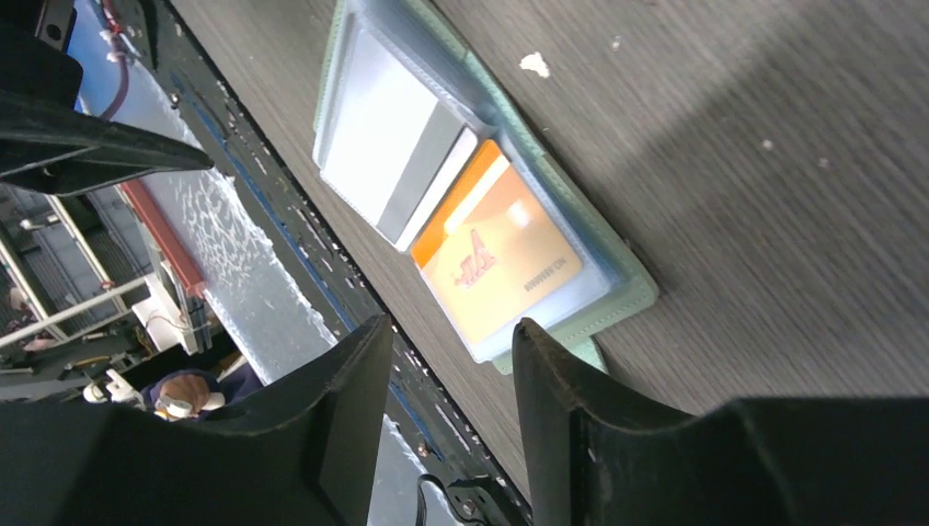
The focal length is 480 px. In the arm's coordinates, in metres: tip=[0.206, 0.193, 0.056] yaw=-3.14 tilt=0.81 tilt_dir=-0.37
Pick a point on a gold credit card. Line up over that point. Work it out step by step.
Gold credit card: at (494, 256)
Where the gripper would land: (522, 276)
Error right in the picture ≈ -0.013 m
Error up in the picture ≈ 0.002 m
Picture right, in the arm's axes = (cos(yaw), sin(yaw)) = (cos(-3.14), sin(-3.14)) = (-1.000, -0.002)
Picture up, in the arm's axes = (-sin(yaw), cos(yaw)) = (0.002, -1.000)
Move = error right × picture right + error up × picture up = -0.013 × (-1.000, -0.002) + 0.002 × (0.002, -1.000) = (0.013, -0.002) m
Goal = tip + move = (0.206, 0.193) + (0.013, -0.002) = (0.219, 0.191) m
Length of the move = √(0.013² + (-0.002)²) = 0.013 m
Lined up before moving (within 0.02 m)? 0.013 < 0.02, so yes
